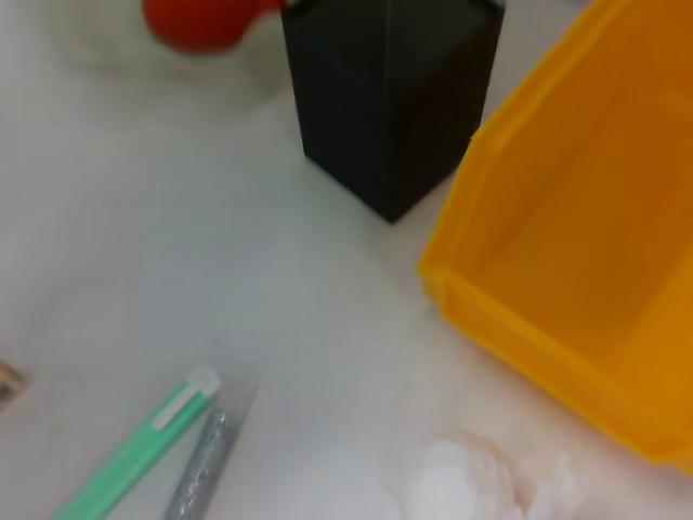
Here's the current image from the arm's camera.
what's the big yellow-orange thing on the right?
It's an open plastic bin that looks empty in the part we can see.

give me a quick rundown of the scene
A pale work surface seen from above, slightly blurry, with a few objects around the edges and a mostly clear middle. A yellow-orange bin sits on the right, with a black box and a rounded red object near the top. Two slim items, one green and one grey, lie at the lower left, and something whitish is at the bottom.

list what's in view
A yellow-orange bin, a black box, a rounded red object, a slim green item, a slim grey item, a small brown object and something whitish.

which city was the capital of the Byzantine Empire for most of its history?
Constantinople

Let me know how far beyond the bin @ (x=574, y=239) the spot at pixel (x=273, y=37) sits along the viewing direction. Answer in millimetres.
Approximately 78mm

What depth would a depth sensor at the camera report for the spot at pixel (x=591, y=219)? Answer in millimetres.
Approximately 372mm

